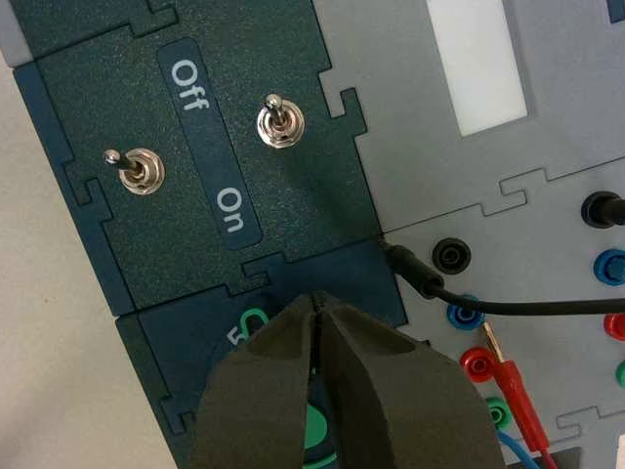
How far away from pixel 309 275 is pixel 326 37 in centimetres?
8.5

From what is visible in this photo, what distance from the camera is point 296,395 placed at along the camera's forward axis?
2.87 inches

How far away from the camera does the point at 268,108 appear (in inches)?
5.68

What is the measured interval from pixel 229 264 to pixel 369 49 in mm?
92

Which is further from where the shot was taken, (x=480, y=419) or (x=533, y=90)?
(x=533, y=90)

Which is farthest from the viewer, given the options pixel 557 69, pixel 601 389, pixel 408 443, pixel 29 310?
pixel 29 310

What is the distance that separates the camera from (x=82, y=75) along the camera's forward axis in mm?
143

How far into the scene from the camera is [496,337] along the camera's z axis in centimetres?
16.5

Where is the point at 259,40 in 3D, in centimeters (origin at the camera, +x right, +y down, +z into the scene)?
(-1.9, -6.7, 14.2)

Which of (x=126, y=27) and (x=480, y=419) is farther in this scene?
(x=126, y=27)

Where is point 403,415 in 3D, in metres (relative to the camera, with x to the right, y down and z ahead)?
(0.015, 0.031, 0.071)

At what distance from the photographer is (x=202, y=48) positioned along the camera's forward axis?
0.142 m

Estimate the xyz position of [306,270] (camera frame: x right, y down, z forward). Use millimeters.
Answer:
(-3, 14, 158)

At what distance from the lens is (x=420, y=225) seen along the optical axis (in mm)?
156

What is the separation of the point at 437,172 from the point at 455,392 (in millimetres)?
95

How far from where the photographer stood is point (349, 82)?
14.6 cm

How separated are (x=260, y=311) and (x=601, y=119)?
141mm

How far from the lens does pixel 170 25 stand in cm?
14.1

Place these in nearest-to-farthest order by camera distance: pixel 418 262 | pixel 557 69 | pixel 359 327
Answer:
pixel 359 327
pixel 418 262
pixel 557 69

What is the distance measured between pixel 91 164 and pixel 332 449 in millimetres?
137

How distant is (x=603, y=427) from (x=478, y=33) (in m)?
0.161

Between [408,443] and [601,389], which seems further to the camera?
[601,389]

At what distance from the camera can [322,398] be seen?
147 millimetres
